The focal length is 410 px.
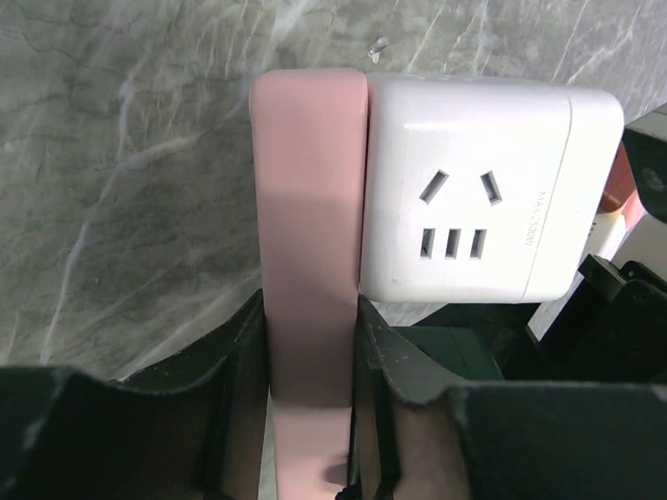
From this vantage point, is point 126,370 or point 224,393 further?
point 126,370

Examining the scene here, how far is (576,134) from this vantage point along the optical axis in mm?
89

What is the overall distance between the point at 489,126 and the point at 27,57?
0.119m

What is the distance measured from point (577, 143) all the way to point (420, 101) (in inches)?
1.44

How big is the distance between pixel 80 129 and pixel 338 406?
0.388ft

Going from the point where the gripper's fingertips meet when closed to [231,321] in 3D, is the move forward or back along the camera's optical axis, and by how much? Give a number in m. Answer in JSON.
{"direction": "back", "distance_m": 0.038}

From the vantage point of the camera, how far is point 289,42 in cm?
15.5

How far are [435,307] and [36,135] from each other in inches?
10.89

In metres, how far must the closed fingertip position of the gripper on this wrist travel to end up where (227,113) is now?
0.076

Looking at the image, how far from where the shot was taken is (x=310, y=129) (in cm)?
9.1

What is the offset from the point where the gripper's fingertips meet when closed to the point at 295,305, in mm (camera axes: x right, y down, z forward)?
(-4, -3, -35)

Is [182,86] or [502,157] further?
[182,86]

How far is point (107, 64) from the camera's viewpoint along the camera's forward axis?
0.119 metres

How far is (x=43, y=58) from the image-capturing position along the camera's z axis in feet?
0.357

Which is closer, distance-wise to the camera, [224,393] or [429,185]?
[224,393]

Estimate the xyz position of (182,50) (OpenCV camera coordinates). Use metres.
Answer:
(-0.048, -0.066, 0.131)

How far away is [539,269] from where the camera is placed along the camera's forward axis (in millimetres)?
100

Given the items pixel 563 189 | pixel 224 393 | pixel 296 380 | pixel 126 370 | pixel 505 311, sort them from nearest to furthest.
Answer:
pixel 224 393, pixel 563 189, pixel 296 380, pixel 126 370, pixel 505 311

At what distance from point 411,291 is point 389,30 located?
13.8 cm

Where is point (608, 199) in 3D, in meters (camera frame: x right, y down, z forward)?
(0.219, -0.042, 0.320)

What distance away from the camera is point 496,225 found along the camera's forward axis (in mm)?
98

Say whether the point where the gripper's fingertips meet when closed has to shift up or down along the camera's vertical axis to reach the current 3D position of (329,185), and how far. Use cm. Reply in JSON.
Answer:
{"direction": "up", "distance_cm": 3.3}

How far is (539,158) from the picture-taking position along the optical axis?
9.1 cm

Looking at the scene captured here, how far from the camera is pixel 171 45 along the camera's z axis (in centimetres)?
12.8

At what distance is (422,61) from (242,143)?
0.366 feet

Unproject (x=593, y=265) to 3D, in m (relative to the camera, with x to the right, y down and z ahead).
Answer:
(0.111, 0.005, 0.171)

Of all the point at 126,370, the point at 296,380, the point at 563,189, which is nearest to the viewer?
the point at 563,189
